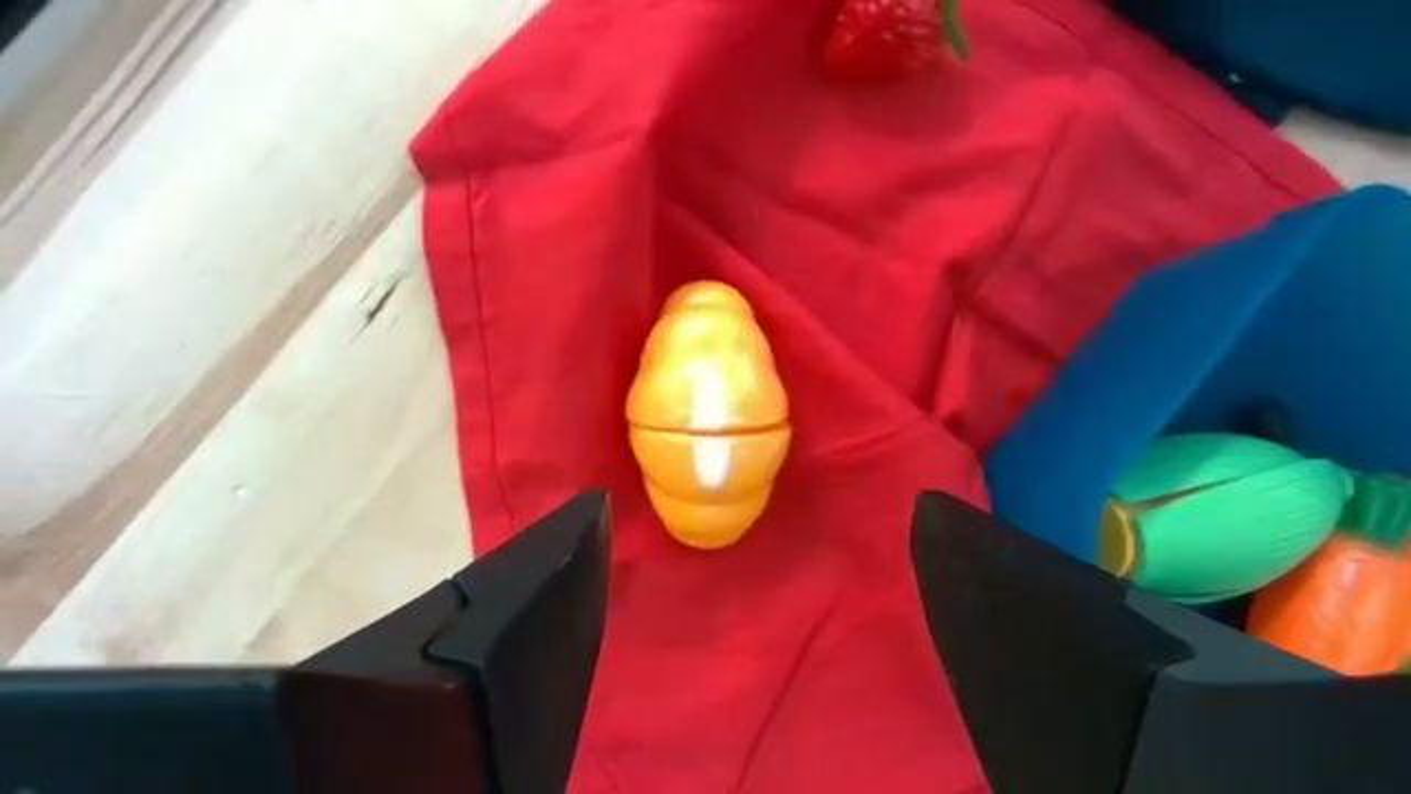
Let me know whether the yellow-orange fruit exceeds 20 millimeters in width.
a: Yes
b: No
a
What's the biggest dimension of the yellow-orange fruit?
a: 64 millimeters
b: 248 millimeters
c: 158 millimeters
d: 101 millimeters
a
